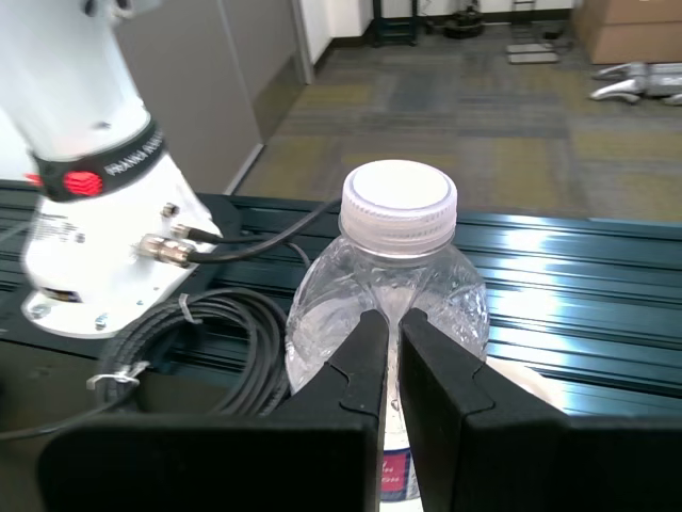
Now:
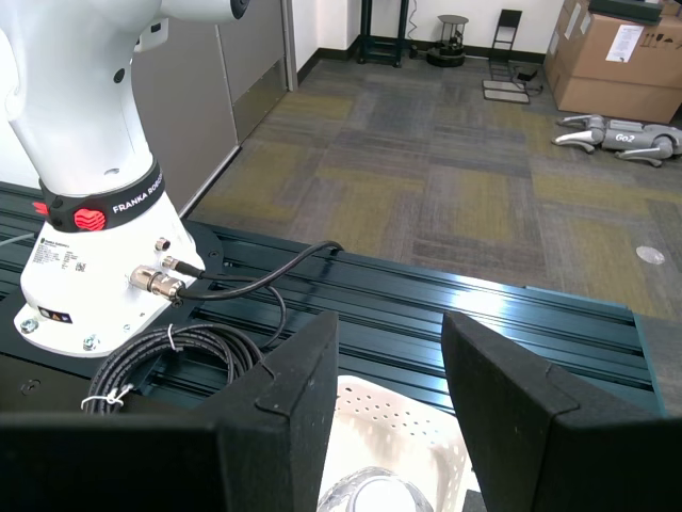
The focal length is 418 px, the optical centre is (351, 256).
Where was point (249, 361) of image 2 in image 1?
[275, 326]
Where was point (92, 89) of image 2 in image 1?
[59, 21]
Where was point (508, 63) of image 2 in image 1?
[532, 24]
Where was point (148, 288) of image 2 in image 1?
[157, 256]
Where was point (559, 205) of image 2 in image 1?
[605, 162]
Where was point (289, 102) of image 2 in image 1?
[308, 96]
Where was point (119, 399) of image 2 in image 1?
[134, 378]
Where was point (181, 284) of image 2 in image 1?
[192, 248]
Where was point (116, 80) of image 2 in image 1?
[88, 11]
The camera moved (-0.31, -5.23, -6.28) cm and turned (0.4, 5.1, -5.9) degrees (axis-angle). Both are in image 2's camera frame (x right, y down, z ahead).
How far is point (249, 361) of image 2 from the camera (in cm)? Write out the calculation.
Match in image 1: (275, 326)
Lens distortion: small
Corrected for the turn = (275, 326) rotated by (-0.4, -5.1, 5.9) degrees = (229, 320)
Shift in y = 320 - 361 = -41 px
Pixels from centre = 320 - 256 = 64 px
Depth = (focal length · move down - pixels from centre · move ahead) / shift = (418 · (-5.23) - 64 · (-6.28)) / (-41) = (-2186.14 - (-401.92)) / (-41) = -1784.22 / (-41) = 43.5 cm
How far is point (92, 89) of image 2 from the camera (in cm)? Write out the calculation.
Match in image 1: (59, 21)
Lens distortion: small
Corrected for the turn = (59, 21) rotated by (-0.4, -5.1, 5.9) degrees = (29, -23)
Shift in y = -23 - 89 = -112 px
Pixels from centre = -23 - 256 = -279 px
Depth = (focal length · move down - pixels from centre · move ahead) / shift = (418 · (-5.23) - (-279) · (-6.28)) / (-112) = (-2186.14 - 1752.12) / (-112) = -3938.26 / (-112) = 35.2 cm
